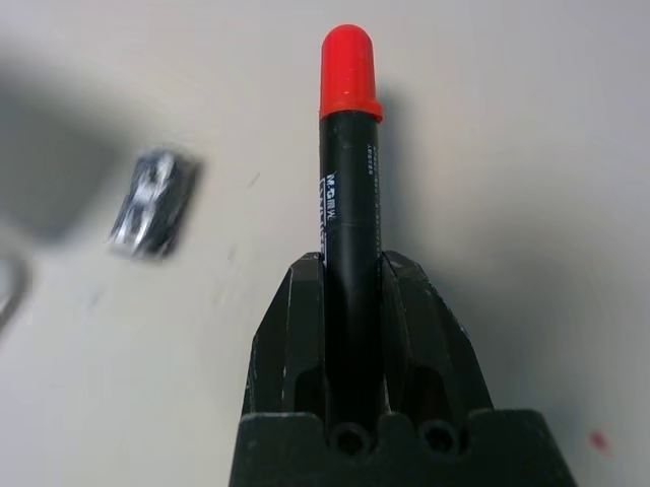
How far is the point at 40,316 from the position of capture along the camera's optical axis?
157 millimetres

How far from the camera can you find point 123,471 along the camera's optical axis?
142 millimetres

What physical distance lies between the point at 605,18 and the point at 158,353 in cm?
23.2

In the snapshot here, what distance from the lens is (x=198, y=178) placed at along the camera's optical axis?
0.544ft

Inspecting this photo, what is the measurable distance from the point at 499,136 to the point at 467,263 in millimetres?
55

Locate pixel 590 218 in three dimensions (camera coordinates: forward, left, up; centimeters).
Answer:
(15.1, -10.4, 1.0)

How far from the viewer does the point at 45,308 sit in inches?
6.21

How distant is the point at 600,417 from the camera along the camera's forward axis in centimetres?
13.5

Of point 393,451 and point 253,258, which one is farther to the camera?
point 253,258

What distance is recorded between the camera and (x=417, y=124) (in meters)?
0.165

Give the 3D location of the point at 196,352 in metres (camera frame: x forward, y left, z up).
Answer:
(0.150, 0.046, -0.041)

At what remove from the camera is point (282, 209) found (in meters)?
0.160

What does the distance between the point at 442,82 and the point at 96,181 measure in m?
0.153

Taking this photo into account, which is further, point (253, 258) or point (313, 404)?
point (253, 258)

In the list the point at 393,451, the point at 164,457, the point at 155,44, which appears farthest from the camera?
the point at 155,44

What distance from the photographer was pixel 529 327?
0.471 feet

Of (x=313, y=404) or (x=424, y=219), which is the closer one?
(x=313, y=404)

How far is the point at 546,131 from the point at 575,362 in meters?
0.090

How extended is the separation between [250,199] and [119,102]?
0.254 ft

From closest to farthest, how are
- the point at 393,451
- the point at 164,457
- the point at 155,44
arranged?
the point at 393,451, the point at 164,457, the point at 155,44

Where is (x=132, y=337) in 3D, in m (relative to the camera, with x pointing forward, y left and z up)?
(0.153, 0.071, -0.036)

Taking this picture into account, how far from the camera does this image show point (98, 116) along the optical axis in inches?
6.96

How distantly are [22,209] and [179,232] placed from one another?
0.230ft
